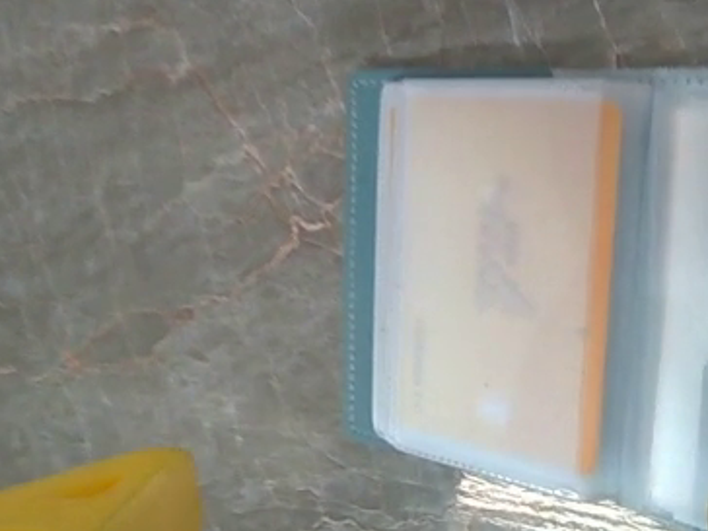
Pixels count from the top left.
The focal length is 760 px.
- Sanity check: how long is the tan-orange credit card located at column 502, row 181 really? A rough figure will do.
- approx. 93mm
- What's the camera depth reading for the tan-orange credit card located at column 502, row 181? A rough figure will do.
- approx. 183mm
